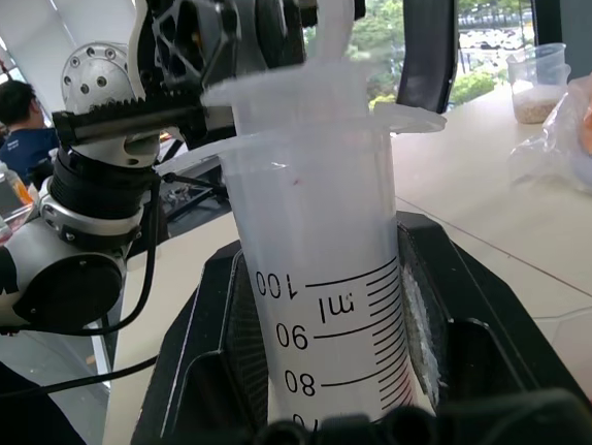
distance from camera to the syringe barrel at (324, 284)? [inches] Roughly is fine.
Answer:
It's 3 in away.
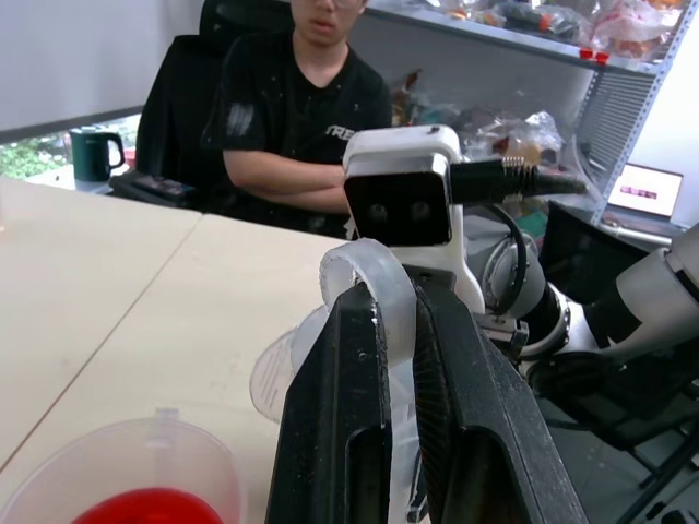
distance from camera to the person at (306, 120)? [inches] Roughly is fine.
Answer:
It's 37 in away.
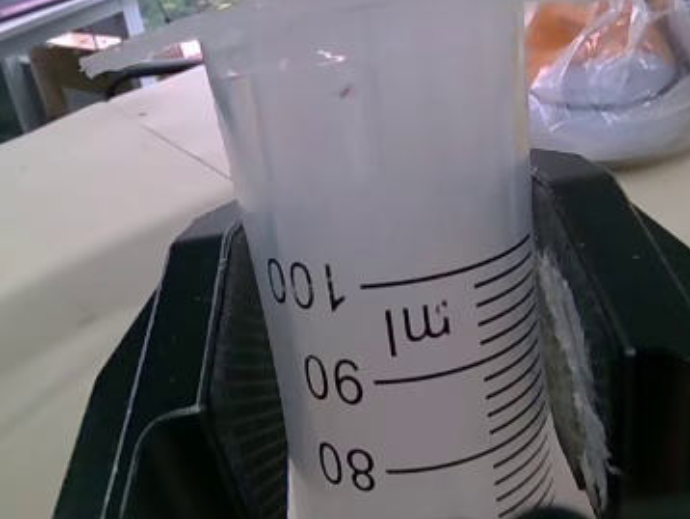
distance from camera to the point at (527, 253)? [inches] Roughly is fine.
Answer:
It's 3 in away.
